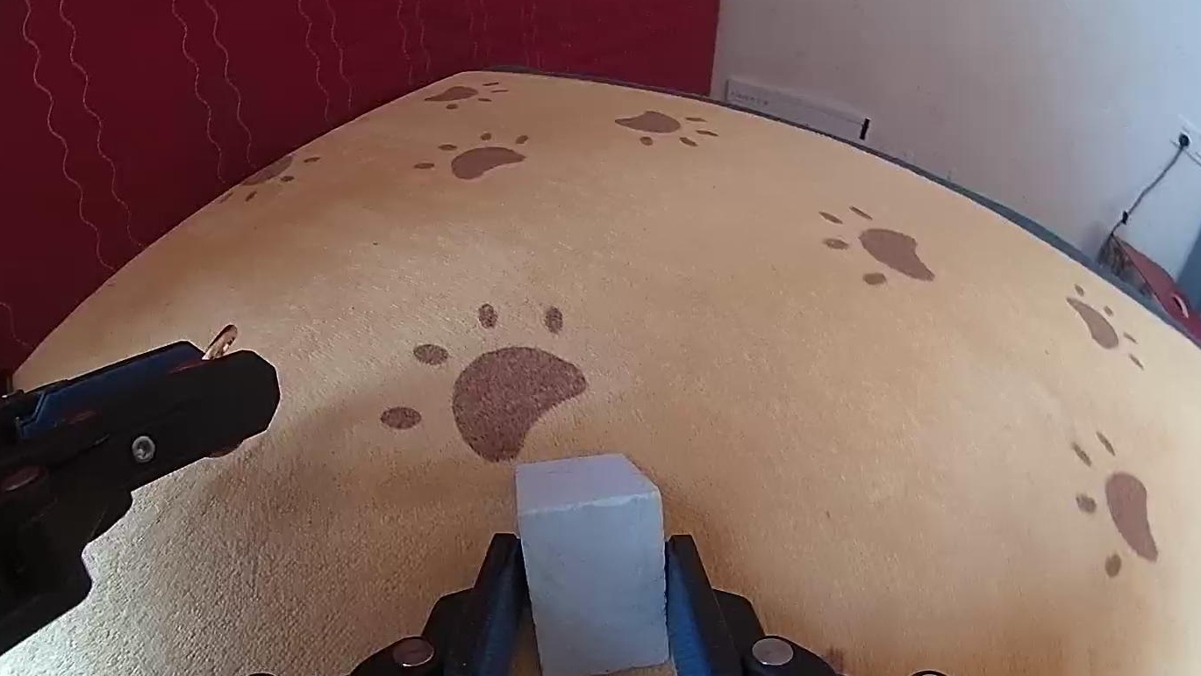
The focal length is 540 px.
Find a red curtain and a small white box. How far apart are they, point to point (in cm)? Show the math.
Red curtain: at (244, 11), depth ≈ 22.5 cm
Small white box: at (592, 569), depth ≈ 11.0 cm
Offset across the image ≈ 37.6 cm
Depth offset = 22.5 - 11.0 = 11.5 cm
Straight-line distance = √(offset across the image² + depth offset²) = √(37.6² + 11.5²) = 39.3 cm
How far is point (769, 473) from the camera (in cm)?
14.8
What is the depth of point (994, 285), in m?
0.218
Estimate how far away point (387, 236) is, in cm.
22.4
